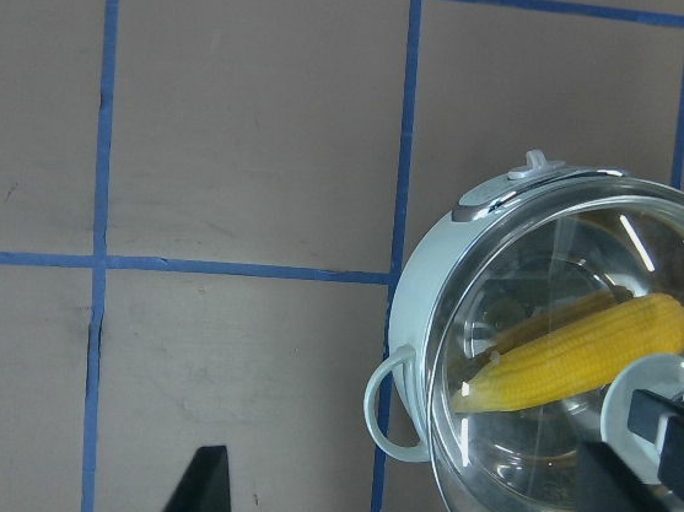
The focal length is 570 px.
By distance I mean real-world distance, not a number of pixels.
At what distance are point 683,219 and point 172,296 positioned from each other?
376mm

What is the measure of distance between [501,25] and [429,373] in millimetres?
299

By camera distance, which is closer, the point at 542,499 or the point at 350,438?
the point at 542,499

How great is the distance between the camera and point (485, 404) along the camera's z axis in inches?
15.97

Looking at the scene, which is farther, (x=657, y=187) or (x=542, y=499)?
(x=542, y=499)

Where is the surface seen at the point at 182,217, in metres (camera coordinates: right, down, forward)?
(-0.128, -0.031, 0.460)

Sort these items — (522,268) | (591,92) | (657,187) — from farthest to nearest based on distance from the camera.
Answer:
1. (591,92)
2. (522,268)
3. (657,187)

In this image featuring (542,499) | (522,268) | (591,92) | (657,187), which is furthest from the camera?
(591,92)

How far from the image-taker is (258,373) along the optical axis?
0.47 m

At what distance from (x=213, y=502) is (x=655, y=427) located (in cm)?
23.5

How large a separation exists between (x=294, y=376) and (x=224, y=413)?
0.07 meters

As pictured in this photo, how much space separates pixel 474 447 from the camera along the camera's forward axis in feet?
1.22

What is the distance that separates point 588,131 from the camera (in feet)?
1.56

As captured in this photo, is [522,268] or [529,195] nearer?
[529,195]

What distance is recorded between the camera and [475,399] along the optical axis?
16.05 inches

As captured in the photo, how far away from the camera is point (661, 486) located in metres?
0.31

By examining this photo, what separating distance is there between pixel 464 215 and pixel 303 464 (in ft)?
0.83

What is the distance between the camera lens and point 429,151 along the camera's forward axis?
1.539ft

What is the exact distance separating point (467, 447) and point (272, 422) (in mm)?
180

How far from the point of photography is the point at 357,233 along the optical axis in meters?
0.47

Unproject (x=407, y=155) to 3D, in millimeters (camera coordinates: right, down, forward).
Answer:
(54, -83, 468)

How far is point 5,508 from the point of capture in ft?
1.53

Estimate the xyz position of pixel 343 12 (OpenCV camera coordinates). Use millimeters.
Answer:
(1, -196, 456)
